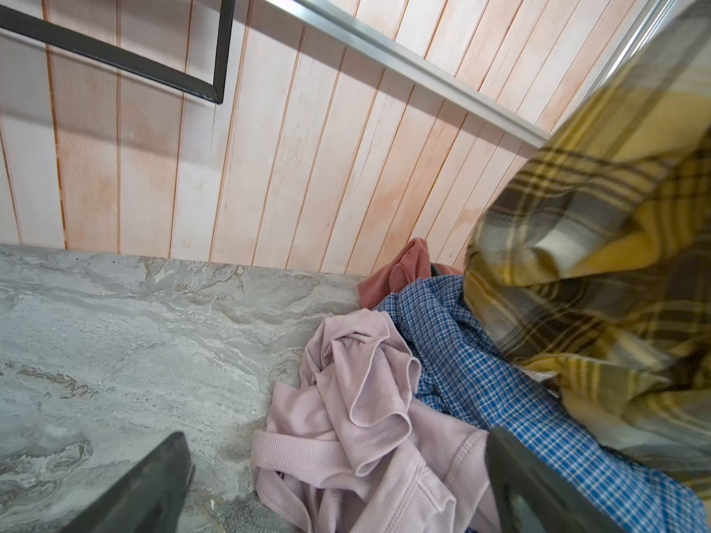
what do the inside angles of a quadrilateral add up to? 360 degrees
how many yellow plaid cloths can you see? there is one yellow plaid cloth.
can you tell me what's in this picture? a gripper's view of some crumpled clothes, including pink, blue checked and yellow plaid ones, on a grey marbled surface by a wood-plank wall.
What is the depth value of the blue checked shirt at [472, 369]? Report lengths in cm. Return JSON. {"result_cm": 25.3}
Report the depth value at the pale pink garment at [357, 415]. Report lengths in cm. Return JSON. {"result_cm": 26.5}
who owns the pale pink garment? i can't tell from the photo who owns it.
